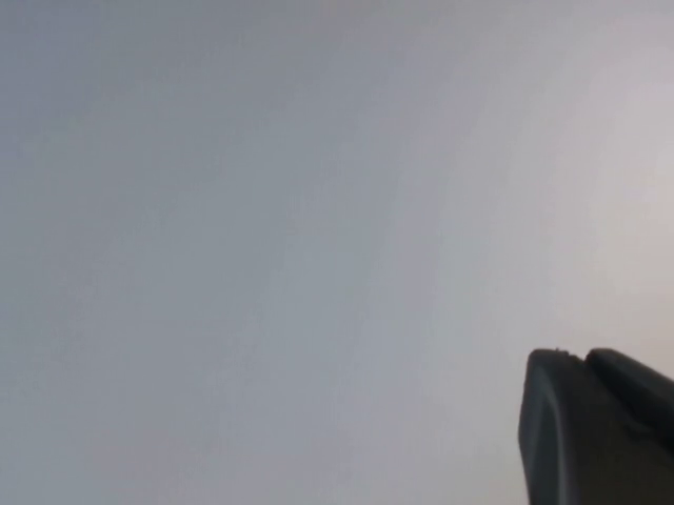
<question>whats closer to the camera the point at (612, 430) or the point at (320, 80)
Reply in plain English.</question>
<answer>When the point at (612, 430) and the point at (320, 80) are compared by distance to the camera, the closer is the point at (612, 430).</answer>
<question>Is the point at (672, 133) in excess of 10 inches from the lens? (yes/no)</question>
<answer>Yes.</answer>
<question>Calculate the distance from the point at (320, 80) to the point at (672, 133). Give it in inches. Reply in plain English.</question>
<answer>From the point at (320, 80) to the point at (672, 133) it is 17 inches.</answer>
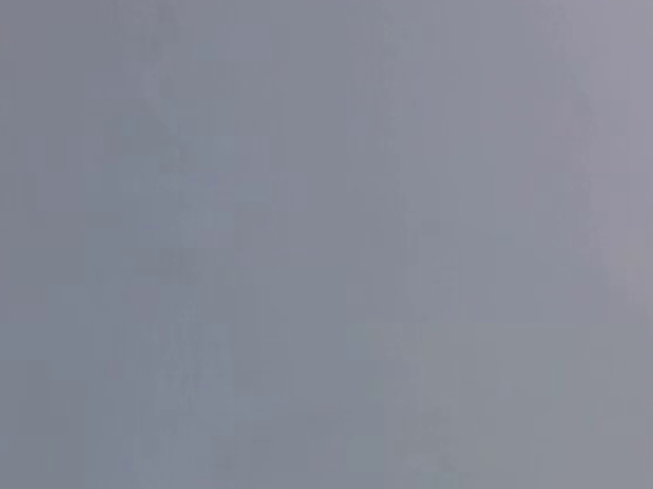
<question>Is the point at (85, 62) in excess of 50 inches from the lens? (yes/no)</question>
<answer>No.</answer>
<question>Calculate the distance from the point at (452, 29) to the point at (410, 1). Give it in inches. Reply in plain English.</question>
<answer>From the point at (452, 29) to the point at (410, 1) it is 1 inch.</answer>
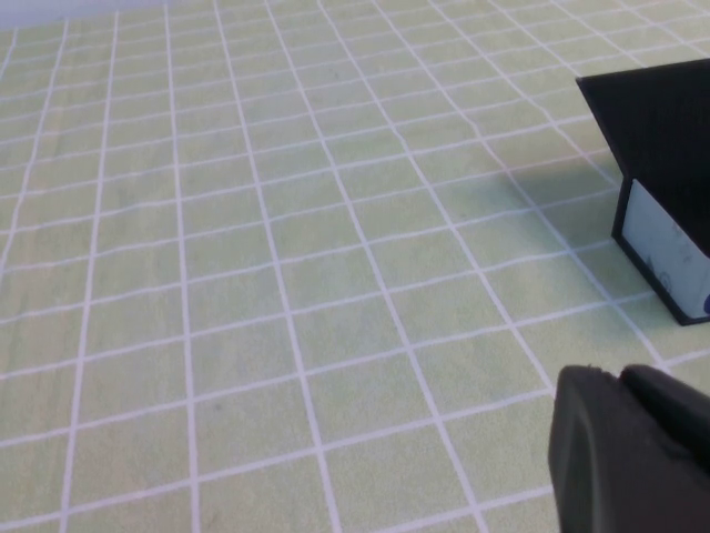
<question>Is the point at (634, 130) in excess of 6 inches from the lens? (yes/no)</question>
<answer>Yes.</answer>
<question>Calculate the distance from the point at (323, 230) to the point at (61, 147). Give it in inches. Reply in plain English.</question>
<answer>From the point at (323, 230) to the point at (61, 147) it is 9 inches.</answer>
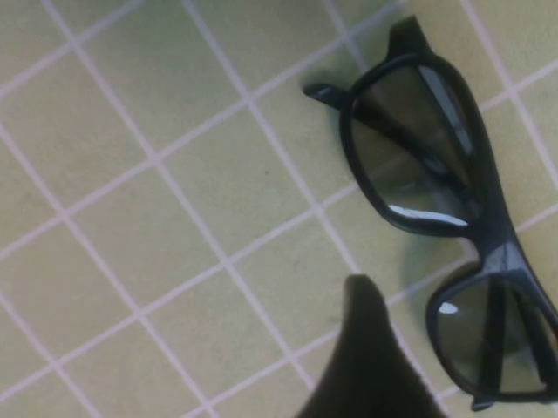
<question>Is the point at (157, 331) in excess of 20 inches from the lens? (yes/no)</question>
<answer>No.</answer>
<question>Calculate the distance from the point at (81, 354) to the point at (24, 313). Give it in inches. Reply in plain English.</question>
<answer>From the point at (81, 354) to the point at (24, 313) it is 1 inch.</answer>
